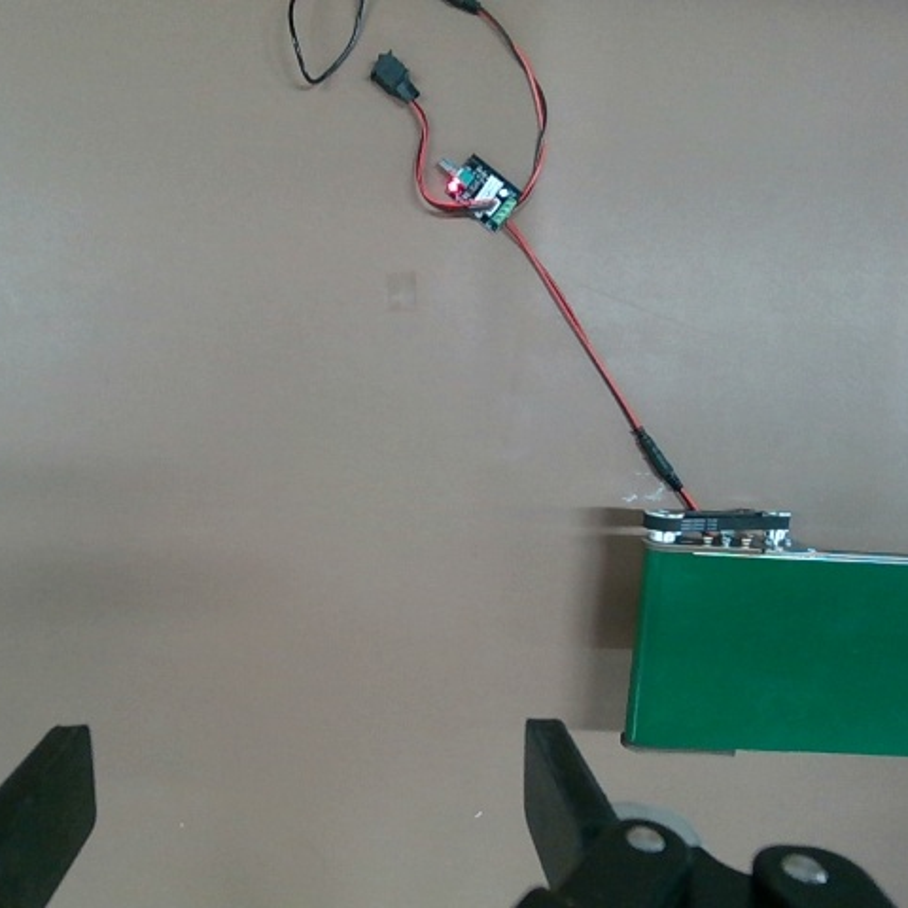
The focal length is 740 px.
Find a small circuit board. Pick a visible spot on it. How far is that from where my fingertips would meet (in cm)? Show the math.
Where the fingertips would meet: pixel (313, 739), depth ≈ 16.4 cm
Small circuit board: pixel (473, 180), depth ≈ 54.6 cm
Ahead = object depth − fingertip depth = 54.6 − 16.4 = 38.2 cm
Right of the fingertips ≈ 9.5 cm
Down from the fingertips ≈ -27.3 cm
Total distance = √(ahead² + right² + down²) = √(38.2² + 9.5² + (-27.3)²) = 47.9 cm
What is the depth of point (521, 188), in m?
0.56
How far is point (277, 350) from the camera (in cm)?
56.7
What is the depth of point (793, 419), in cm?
58.5
